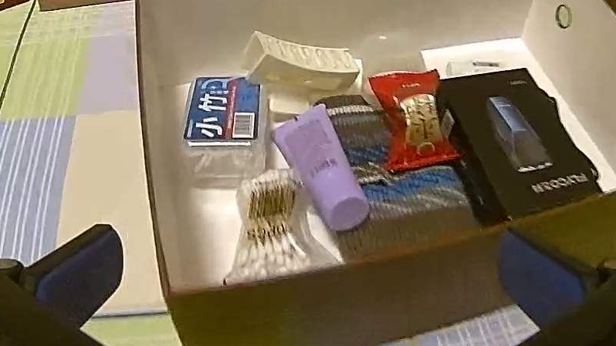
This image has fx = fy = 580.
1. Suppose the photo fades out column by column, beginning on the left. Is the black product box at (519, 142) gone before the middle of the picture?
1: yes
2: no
2
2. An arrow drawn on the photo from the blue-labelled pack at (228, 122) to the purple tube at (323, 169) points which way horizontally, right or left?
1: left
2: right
2
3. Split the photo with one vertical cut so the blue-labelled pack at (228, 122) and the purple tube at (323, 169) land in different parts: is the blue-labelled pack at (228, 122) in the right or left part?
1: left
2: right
1
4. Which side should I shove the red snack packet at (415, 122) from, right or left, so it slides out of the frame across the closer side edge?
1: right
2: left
2
